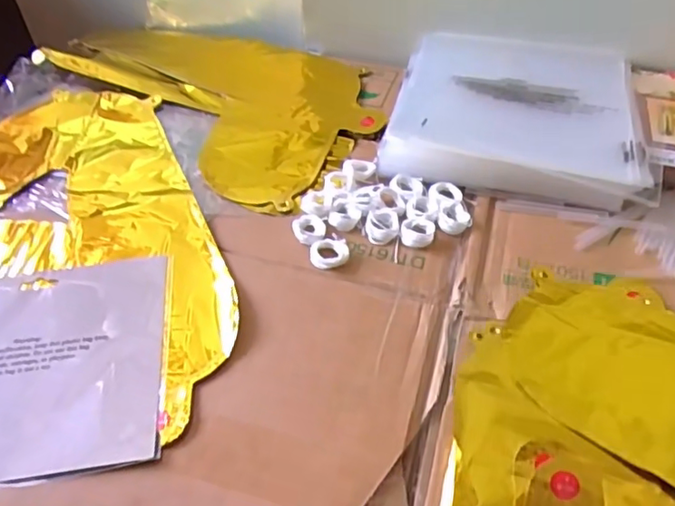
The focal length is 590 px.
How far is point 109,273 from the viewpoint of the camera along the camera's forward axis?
0.469 metres

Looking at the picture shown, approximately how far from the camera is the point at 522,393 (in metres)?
0.386

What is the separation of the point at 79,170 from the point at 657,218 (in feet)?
1.674

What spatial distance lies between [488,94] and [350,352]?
0.315 meters

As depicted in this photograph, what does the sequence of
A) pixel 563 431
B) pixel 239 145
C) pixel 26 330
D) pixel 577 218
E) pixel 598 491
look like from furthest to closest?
pixel 239 145 > pixel 577 218 > pixel 26 330 > pixel 563 431 > pixel 598 491

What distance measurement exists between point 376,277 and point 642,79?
373 millimetres

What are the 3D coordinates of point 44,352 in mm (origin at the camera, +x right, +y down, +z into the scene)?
(-210, 71, 419)

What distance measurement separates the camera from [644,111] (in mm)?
562

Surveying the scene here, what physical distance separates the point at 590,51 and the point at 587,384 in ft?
1.352

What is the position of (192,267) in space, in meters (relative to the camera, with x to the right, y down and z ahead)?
(-0.114, 0.011, 0.462)

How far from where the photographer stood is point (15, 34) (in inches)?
39.10

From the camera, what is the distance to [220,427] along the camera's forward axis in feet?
1.231

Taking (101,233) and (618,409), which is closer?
(618,409)

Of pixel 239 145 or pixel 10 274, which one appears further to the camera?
pixel 239 145

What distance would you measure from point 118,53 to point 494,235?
1.686 feet

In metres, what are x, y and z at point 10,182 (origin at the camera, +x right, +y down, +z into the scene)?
(-0.308, -0.066, 0.551)

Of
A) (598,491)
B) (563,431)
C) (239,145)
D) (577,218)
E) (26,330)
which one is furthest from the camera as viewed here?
(239,145)

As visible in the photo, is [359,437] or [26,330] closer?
[359,437]

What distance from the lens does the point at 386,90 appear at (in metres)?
0.645

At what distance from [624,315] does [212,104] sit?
0.439 meters

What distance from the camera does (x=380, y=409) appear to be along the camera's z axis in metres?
0.381

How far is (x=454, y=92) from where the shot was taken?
0.586 m

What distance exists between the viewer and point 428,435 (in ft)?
1.218
